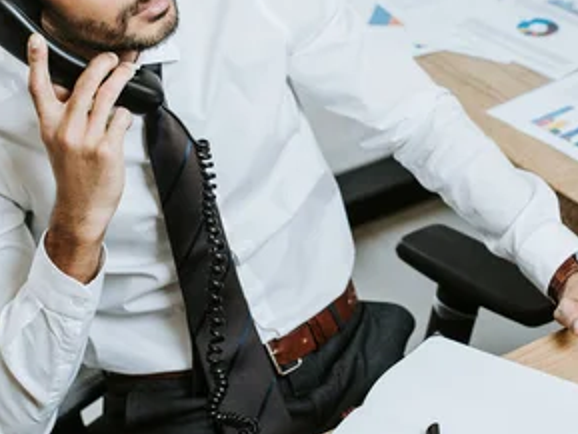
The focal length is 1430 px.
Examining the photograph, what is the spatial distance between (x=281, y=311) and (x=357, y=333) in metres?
0.13

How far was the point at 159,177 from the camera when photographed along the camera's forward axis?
167 centimetres

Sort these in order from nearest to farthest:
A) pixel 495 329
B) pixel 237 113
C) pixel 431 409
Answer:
pixel 431 409, pixel 237 113, pixel 495 329

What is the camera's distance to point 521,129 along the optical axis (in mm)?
2005

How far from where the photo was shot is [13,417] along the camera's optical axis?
1579mm

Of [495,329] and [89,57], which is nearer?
[89,57]

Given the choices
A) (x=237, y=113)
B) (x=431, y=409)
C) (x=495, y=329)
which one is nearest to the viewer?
(x=431, y=409)

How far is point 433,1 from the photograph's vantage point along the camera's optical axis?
232cm

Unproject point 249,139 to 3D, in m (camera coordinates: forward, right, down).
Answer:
(1.78, -0.05, -0.10)

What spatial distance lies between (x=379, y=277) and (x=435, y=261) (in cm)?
126

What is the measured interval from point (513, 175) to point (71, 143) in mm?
608

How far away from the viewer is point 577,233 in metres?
1.89

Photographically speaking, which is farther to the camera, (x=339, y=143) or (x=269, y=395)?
(x=339, y=143)

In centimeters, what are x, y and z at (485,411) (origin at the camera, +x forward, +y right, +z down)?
(148, 20, 20)

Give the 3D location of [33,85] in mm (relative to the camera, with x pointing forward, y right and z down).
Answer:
(1510, -268, -138)

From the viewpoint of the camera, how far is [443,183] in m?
1.86

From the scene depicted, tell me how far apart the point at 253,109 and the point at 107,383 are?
0.39 meters

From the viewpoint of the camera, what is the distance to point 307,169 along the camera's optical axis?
1.86m

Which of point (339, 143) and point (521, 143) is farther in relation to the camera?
point (339, 143)

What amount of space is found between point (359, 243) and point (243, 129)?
4.48ft

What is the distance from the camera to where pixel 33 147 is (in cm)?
165

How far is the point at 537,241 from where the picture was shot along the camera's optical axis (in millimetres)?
1735

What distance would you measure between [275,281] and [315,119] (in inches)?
55.6
